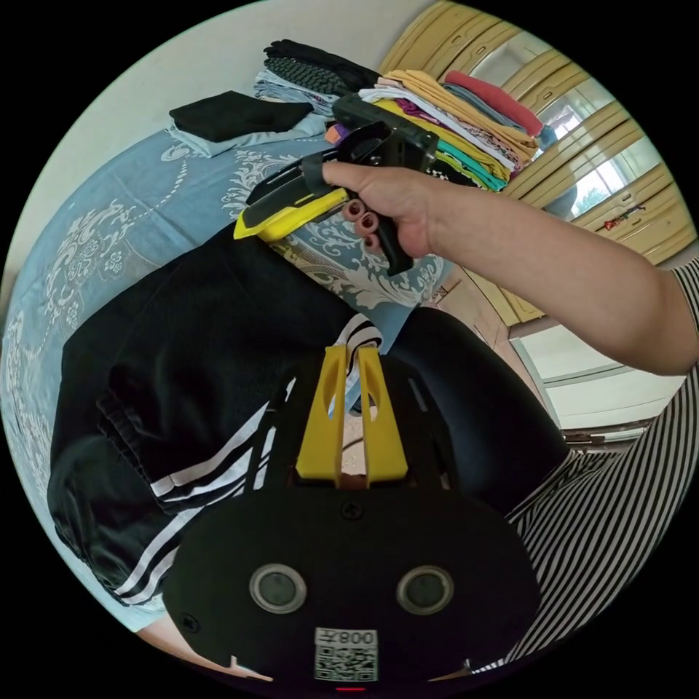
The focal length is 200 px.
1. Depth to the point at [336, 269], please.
about 34.5 cm
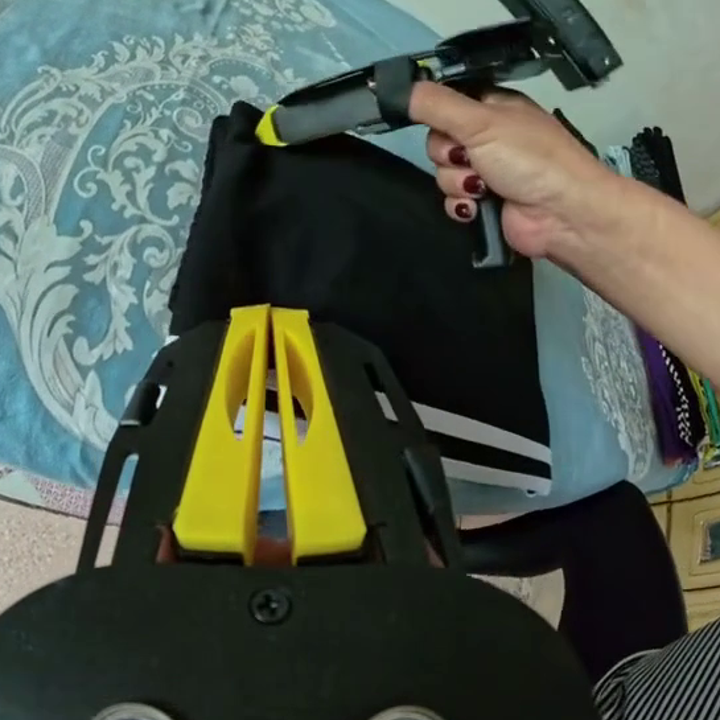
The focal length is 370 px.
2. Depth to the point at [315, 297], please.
about 30.9 cm
